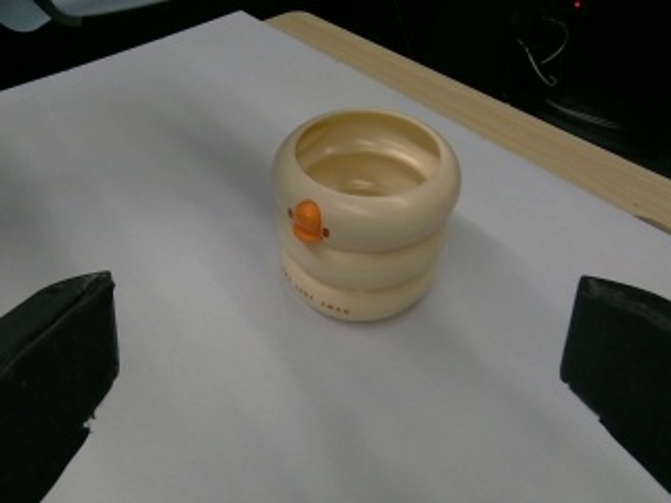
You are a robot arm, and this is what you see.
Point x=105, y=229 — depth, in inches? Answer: 13.4 in
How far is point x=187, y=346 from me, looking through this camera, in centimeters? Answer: 27.6 cm
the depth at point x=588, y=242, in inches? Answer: 13.6 in
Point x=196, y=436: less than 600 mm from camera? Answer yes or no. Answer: Yes
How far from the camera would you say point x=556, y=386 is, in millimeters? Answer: 269 mm
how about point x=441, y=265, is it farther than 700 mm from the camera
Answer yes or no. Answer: No
